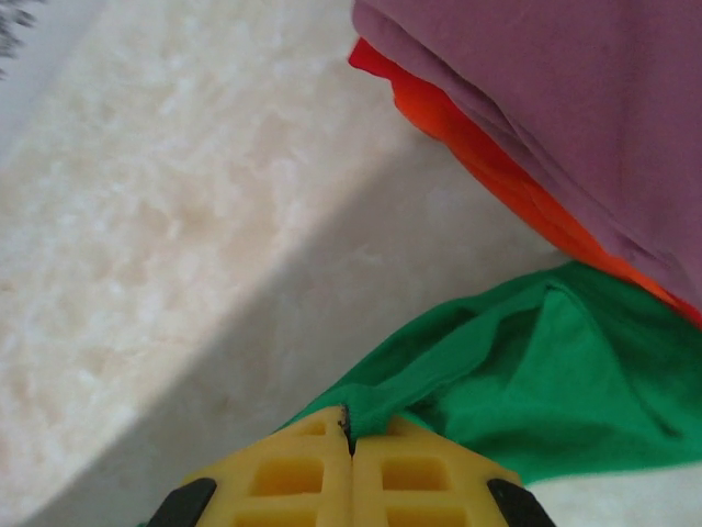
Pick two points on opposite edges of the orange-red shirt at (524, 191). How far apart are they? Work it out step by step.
Physical span ~ 16.1 cm
Endpoints: (355, 46), (631, 283)
Apparent span = sqrt((631 - 355)**2 + (283 - 46)**2) = 364 px
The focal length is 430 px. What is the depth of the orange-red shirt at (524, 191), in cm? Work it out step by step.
Depth = focal length * physical span / apparent span = 430 * 16.1 / 364 = 19.0 cm
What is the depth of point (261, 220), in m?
0.279
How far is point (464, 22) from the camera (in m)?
0.138
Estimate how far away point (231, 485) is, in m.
0.062
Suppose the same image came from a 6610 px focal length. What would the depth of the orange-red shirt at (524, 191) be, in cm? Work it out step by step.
Depth = focal length * physical span / apparent span = 6610 * 16.1 / 364 = 292.4 cm
